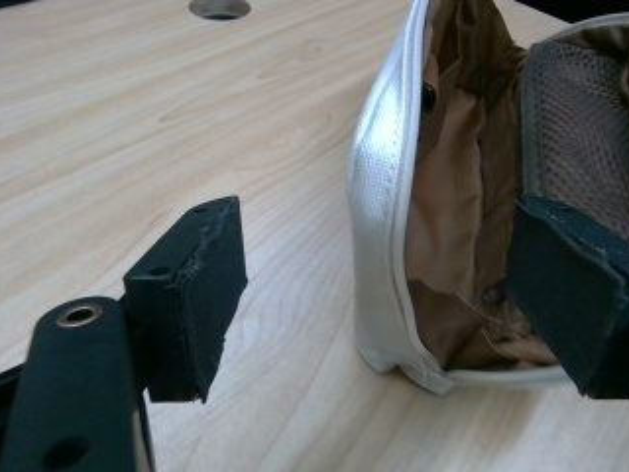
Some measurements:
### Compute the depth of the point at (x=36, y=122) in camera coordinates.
9.9 in

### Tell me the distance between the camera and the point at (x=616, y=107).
7.4 in

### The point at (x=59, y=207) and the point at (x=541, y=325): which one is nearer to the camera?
the point at (x=541, y=325)

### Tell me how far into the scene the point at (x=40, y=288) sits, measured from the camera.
7.3 in

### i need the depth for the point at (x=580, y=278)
3.0 in

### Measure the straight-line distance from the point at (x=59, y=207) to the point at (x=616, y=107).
10.6 in

